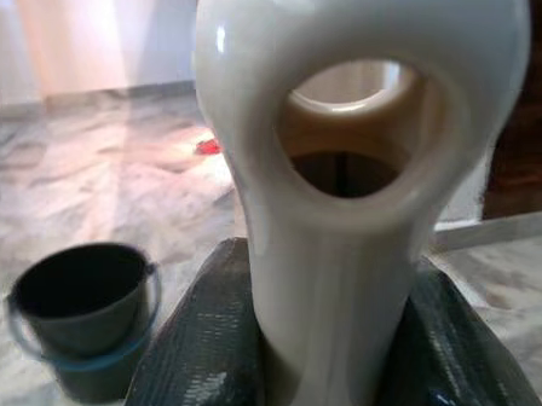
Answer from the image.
Between the point at (146,294) and the point at (200,286), the nearer to the camera turns out to be the point at (200,286).
Taking depth into account, the point at (460,169) and the point at (146,294) are 38.9 in apart.
The real-world distance between the point at (47,372) and the point at (200,286) is approximately 47.4 in.
Between the point at (45,324) and the point at (65,337), the distance is 1.8 in.
The camera is separated from the point at (392,363) by 2.9 in.
The point at (47,372) sits 43.5 in from the camera.
The z-distance from the camera to the point at (45,324) is 34.5 in.
The point at (65,337) sits 35.3 in from the camera.
